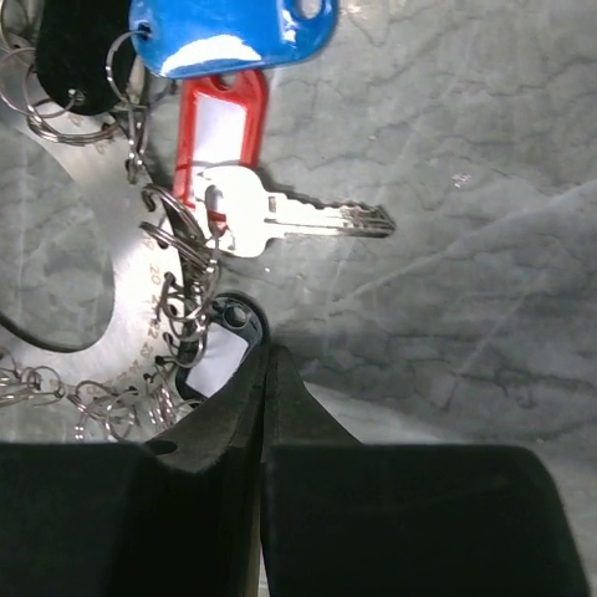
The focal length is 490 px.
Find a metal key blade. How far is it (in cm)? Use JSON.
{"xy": [295, 217], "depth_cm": 12.7}
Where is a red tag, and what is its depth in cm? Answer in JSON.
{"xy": [223, 117], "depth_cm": 12.3}
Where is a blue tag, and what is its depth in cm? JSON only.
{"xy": [193, 37], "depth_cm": 11.1}
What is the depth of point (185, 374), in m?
0.165
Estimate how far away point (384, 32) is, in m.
0.102
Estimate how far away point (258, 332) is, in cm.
14.8
